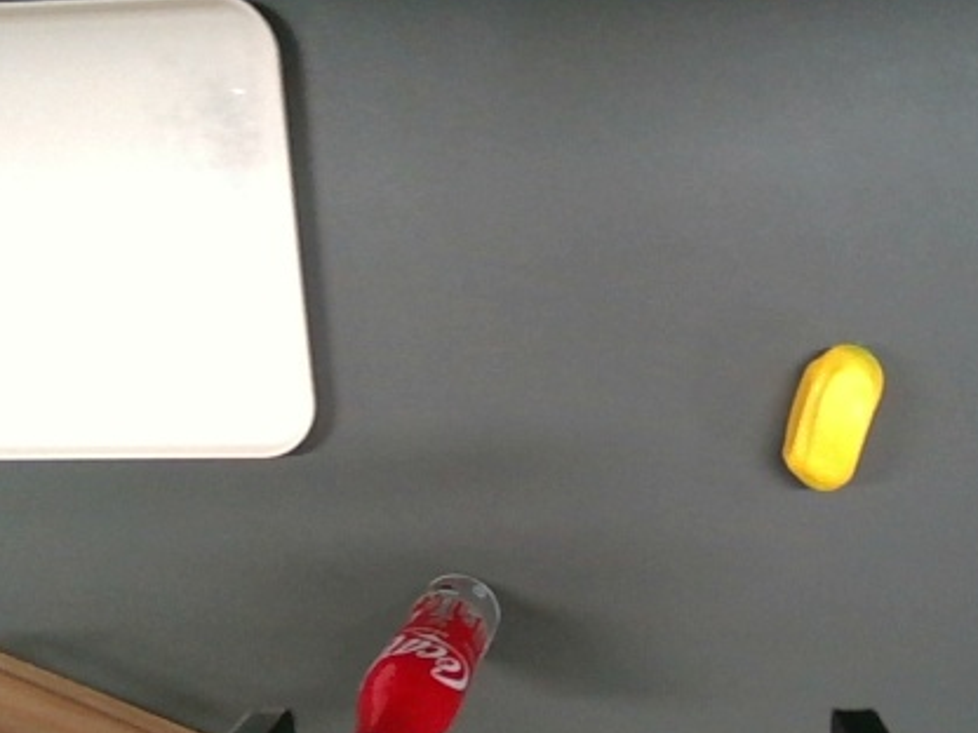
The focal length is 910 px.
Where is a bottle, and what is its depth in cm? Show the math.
Pixel: (414, 687)
Edges: (368, 674), (454, 717)
Size in pixels = sqrt((454 - 368)^2 + (717 - 674)^2) = 96 px
Real size: about 5.0 cm
Depth = focal length * real size / size in pixels = 910 * 5.0 / 96 = 47.4 cm
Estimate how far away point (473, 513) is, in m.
0.562
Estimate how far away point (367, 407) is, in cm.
55.1
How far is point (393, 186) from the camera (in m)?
0.519
